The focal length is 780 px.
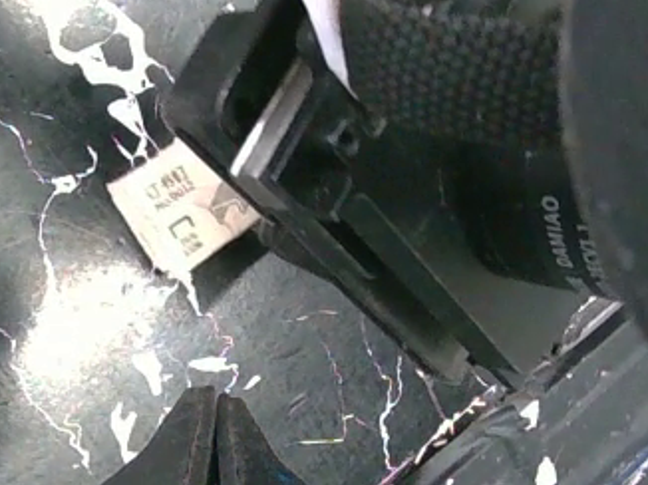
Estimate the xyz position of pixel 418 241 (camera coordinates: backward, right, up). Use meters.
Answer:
(-0.129, 0.015, 0.000)

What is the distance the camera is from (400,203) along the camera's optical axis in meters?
0.124

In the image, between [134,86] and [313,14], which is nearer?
[313,14]

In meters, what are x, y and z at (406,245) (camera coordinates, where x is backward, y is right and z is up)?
(-0.127, 0.013, -0.001)

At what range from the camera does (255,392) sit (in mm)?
250

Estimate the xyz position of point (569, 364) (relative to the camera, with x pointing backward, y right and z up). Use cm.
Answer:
(-33.7, 10.2, -5.2)

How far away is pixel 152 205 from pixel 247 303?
44 mm

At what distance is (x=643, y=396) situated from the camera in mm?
361

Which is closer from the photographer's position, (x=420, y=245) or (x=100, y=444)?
(x=420, y=245)

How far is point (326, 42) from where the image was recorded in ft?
0.372

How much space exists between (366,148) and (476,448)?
22.1cm

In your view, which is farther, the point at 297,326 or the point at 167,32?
the point at 297,326

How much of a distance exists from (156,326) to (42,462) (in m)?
0.052

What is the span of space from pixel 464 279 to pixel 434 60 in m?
0.047

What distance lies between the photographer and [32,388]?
0.210 metres

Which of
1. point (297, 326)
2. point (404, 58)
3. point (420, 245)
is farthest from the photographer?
point (297, 326)

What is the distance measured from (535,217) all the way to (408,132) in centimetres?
2.4

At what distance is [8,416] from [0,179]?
0.066 m

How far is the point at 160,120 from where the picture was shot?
9.00 inches

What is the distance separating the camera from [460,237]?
13.6 centimetres

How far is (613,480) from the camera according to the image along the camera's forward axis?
35.3 centimetres

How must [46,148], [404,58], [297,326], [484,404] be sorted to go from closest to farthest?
[404,58]
[46,148]
[297,326]
[484,404]

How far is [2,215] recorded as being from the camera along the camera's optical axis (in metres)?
0.205
